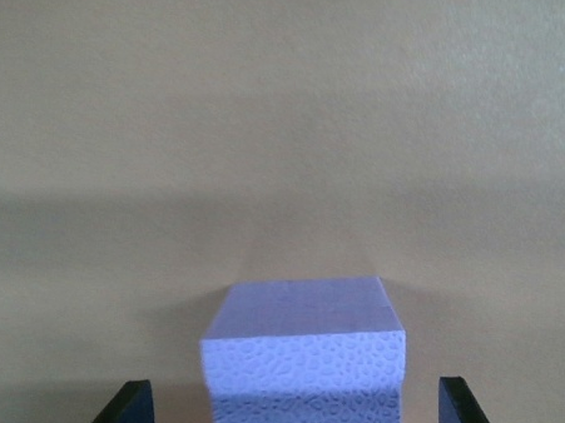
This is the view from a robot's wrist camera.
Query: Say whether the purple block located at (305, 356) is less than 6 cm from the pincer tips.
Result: yep
